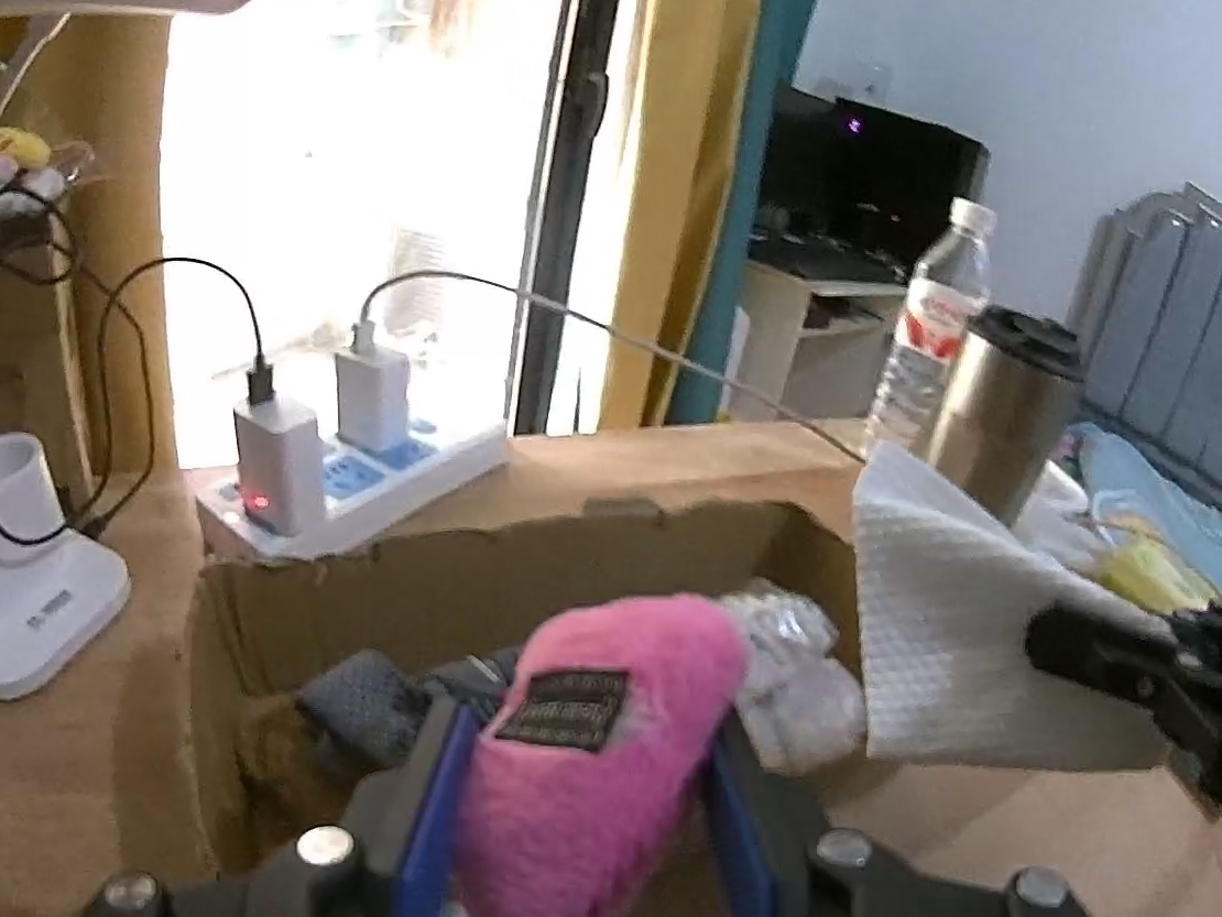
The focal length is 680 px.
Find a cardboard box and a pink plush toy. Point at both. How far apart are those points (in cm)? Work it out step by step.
Cardboard box: pixel (427, 599), depth ≈ 25.3 cm
Pink plush toy: pixel (580, 777), depth ≈ 9.7 cm
Offset in the image plane ≈ 6.0 cm
Depth offset = 25.3 − 9.7 = 15.6 cm
Total distance = √(offset in the image plane² + depth offset²) = √(6.0² + 15.6²) = 16.7 cm
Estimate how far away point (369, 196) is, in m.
1.493
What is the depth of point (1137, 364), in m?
1.466
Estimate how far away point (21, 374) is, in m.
0.246
